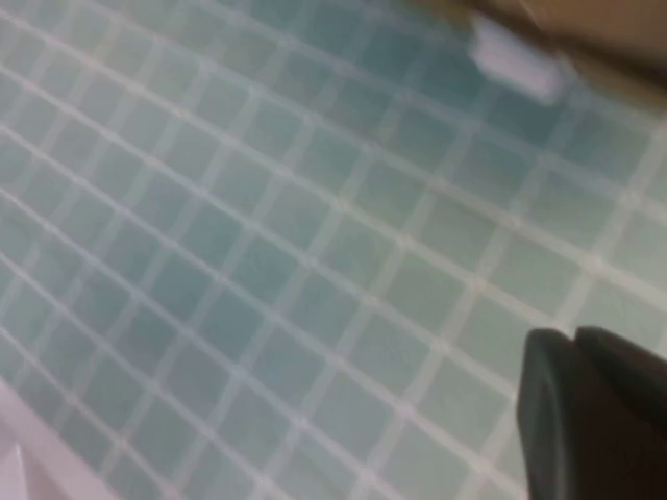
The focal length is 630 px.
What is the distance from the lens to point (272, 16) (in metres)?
0.46

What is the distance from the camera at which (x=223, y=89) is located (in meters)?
0.46

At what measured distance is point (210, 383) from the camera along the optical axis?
15.69 inches

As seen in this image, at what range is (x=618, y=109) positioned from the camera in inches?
14.27

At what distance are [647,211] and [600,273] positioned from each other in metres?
0.04

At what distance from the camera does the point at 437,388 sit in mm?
355

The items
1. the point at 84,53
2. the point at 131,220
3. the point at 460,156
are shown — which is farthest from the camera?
the point at 84,53

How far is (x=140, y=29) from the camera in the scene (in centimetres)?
49.3

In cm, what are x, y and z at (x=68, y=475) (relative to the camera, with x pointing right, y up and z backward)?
(-16.3, -13.9, -40.5)

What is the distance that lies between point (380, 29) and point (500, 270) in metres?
0.18

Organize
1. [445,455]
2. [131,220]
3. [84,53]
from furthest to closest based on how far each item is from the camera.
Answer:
[84,53], [131,220], [445,455]

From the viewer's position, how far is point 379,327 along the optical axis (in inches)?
14.73

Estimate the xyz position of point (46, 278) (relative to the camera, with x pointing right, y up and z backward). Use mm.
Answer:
(-202, -16, -460)

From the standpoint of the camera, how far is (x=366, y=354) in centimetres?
37.2

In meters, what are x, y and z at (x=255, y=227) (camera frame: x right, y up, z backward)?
(-0.046, 0.020, -0.419)

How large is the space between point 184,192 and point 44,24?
21.5cm

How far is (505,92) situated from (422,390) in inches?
7.30

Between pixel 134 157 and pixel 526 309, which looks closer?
pixel 526 309

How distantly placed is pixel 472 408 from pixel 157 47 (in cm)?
34.9

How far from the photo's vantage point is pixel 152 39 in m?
0.49

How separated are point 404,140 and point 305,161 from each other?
6.7cm

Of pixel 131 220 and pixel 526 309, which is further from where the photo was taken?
pixel 131 220
